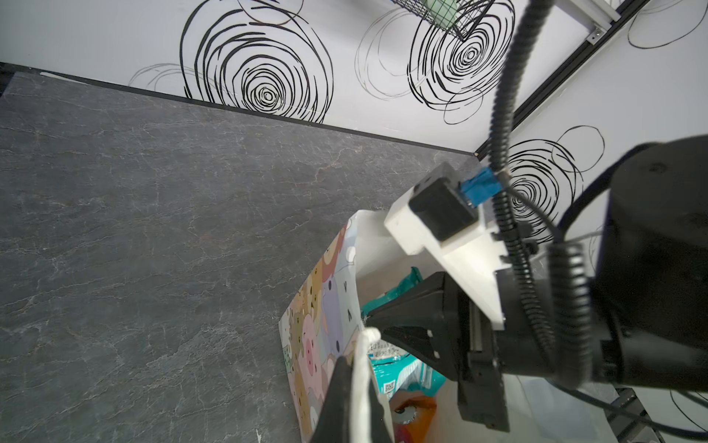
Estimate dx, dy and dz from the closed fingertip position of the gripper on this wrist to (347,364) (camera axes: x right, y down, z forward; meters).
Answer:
(-0.002, -0.005, -0.009)

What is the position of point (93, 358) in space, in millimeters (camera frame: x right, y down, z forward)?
(-280, 136, 268)

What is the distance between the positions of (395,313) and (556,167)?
81.2 cm

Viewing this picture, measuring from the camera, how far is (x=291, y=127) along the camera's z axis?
0.58 metres

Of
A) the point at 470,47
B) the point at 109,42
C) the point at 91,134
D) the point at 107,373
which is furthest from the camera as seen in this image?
the point at 470,47

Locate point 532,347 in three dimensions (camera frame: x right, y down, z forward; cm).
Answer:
(10.7, 6.8, 14.7)

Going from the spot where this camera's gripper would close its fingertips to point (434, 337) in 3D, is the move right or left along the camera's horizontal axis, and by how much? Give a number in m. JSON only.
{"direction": "right", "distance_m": 0.059}

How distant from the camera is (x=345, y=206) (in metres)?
0.52

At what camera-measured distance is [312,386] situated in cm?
23.6

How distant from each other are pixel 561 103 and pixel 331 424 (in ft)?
3.21

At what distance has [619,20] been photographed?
1.968 ft

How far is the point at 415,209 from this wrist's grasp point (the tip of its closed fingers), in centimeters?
8.1

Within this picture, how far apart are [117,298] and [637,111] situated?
1.06 m

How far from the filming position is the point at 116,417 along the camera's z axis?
0.834ft

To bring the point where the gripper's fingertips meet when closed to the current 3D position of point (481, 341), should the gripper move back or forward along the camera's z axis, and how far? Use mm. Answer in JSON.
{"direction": "forward", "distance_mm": 54}

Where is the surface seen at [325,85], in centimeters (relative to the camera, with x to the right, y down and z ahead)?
(-6.4, -30.8, 59.0)

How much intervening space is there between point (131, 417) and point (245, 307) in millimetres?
145

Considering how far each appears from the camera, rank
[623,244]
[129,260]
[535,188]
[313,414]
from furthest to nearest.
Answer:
[535,188], [129,260], [313,414], [623,244]

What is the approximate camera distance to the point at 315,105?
0.62 m

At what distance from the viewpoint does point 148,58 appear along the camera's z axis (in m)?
0.46

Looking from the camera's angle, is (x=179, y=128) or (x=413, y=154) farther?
(x=413, y=154)

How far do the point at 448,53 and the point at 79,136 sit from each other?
73.3 centimetres

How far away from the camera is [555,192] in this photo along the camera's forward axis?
0.73 m

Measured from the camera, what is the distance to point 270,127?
546 mm

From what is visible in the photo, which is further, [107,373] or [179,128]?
[179,128]

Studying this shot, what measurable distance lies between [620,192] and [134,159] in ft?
1.80

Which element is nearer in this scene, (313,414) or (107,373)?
(313,414)
